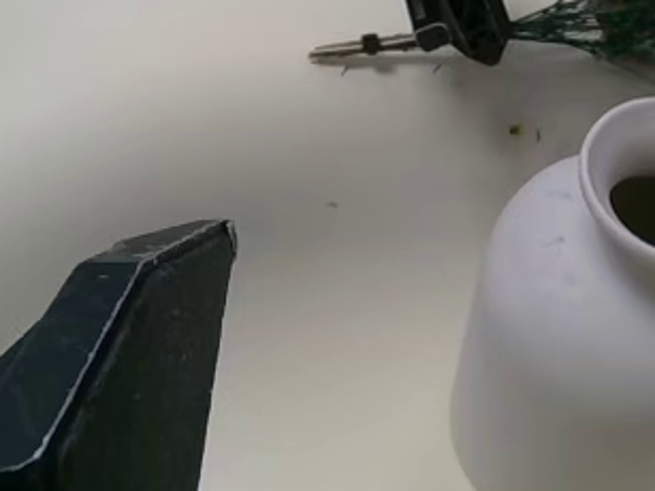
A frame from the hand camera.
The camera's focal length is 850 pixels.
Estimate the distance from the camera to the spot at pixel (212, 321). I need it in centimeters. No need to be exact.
~10 cm

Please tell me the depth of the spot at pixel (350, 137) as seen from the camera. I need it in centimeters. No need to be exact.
~37 cm

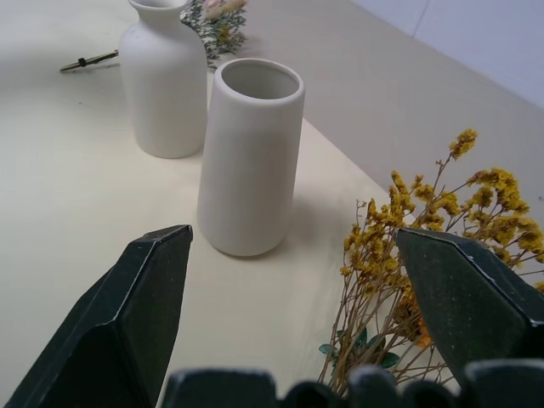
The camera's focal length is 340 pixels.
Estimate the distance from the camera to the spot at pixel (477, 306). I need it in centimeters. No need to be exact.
~7 cm

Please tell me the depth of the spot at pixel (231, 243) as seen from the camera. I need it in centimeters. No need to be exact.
~26 cm

